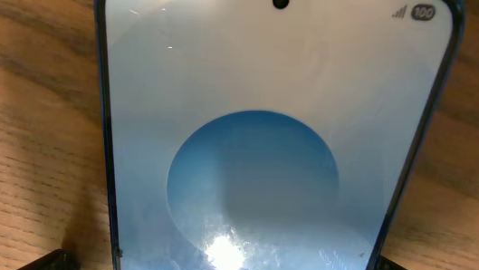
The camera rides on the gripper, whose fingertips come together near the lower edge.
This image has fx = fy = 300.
**I need to center on the phone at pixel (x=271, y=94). Shift left or right?**
right

**What distance separates the phone from the camera?**
~6.6 centimeters

